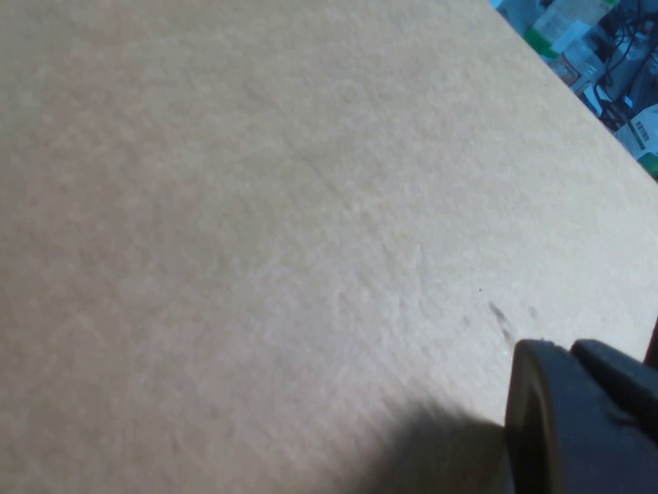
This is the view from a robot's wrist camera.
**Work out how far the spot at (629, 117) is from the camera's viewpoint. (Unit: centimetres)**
114.5 cm.

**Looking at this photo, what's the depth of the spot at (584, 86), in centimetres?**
113.4 cm.

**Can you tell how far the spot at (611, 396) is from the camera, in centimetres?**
9.3 cm.

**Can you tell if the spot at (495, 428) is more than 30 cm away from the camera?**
No.

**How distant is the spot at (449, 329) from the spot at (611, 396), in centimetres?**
4.5 cm.

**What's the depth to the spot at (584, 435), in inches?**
3.2 in.

